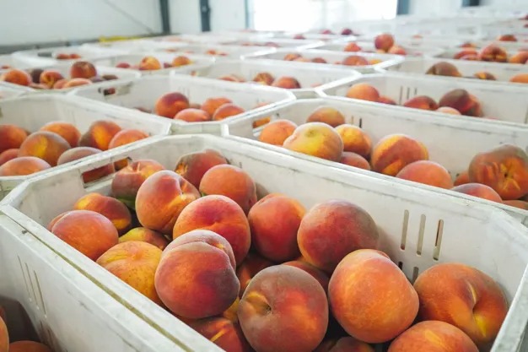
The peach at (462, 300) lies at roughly 59.8 cm from the camera.
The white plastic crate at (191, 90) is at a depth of 131.1 cm.
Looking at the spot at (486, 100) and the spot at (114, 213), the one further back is the spot at (486, 100).
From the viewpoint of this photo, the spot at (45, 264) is 60.4 cm away.
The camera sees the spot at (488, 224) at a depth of 65.1 cm.
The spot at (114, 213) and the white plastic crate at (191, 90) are 60.2 cm apart.
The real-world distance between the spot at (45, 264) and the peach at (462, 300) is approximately 39.7 cm.
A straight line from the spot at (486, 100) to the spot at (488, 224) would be 53.3 cm long.
